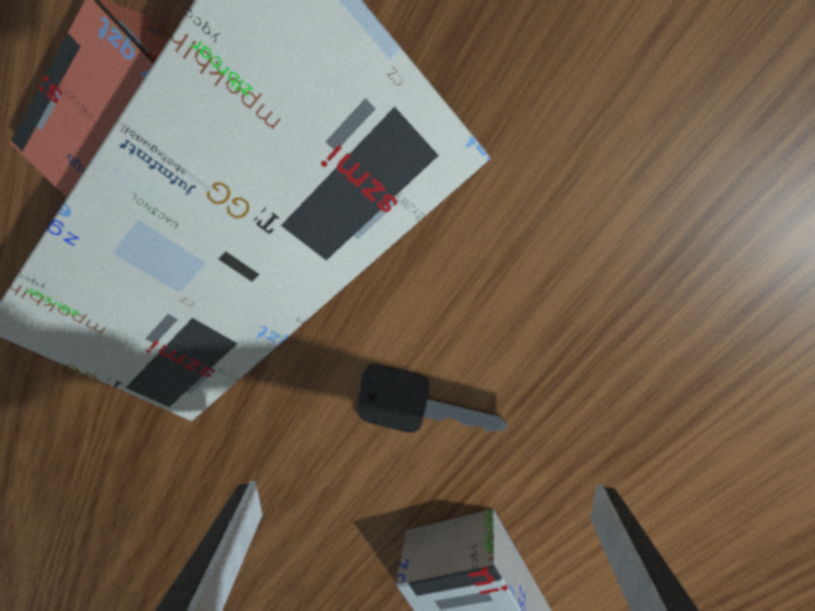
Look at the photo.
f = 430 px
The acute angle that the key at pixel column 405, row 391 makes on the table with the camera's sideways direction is 10°.
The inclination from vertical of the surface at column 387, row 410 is 90°.
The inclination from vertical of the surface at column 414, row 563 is 0°.
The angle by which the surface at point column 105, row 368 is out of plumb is 69°.
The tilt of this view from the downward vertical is 24°.
